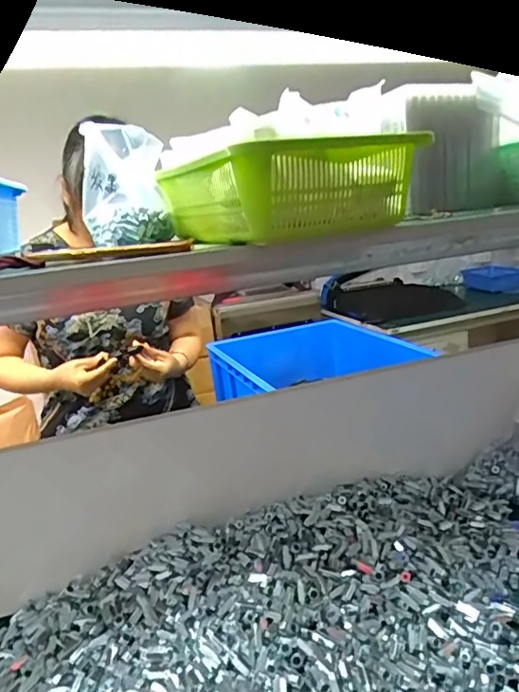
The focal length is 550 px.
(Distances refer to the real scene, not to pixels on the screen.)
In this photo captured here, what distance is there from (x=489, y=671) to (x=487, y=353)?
0.50 metres

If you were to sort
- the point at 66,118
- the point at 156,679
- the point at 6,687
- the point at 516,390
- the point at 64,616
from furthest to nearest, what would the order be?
the point at 66,118, the point at 516,390, the point at 64,616, the point at 6,687, the point at 156,679

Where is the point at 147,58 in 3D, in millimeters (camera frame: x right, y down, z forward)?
(-310, -795, 1509)

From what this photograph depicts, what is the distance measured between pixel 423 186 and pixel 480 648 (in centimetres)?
56.1

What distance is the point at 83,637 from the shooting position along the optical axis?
1.974 feet

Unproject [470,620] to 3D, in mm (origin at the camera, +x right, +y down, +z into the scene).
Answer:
(230, 299, 596)

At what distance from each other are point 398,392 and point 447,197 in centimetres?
31.8

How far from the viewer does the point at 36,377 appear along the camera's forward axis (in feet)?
3.77

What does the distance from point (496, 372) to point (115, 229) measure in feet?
2.20

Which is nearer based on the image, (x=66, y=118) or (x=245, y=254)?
(x=245, y=254)

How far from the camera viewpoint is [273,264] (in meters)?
0.57

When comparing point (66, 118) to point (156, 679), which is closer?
point (156, 679)

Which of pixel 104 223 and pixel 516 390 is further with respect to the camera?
pixel 516 390

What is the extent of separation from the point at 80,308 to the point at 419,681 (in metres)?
0.49

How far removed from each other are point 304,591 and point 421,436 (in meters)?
0.47

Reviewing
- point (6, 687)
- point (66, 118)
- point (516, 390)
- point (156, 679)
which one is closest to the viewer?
point (156, 679)

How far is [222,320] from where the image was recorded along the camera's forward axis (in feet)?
8.16

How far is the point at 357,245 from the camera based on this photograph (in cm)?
59.3

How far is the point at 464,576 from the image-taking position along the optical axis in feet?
2.21

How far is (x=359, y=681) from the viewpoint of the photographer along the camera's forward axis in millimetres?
515

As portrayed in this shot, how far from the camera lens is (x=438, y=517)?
2.605 ft

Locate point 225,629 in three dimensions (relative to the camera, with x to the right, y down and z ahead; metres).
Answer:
(-0.034, 0.285, 0.549)

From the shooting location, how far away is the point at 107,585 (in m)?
0.67
